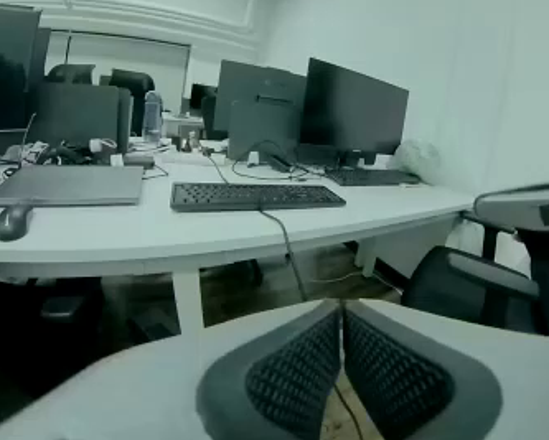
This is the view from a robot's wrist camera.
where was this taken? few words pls An office with white desks
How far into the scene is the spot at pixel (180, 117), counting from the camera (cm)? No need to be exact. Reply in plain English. Somewhere near 315 cm.
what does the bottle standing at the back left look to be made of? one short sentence It looks like clear plastic.
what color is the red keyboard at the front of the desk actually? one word Black
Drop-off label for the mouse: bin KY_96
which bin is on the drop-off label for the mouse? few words Bin KY_96
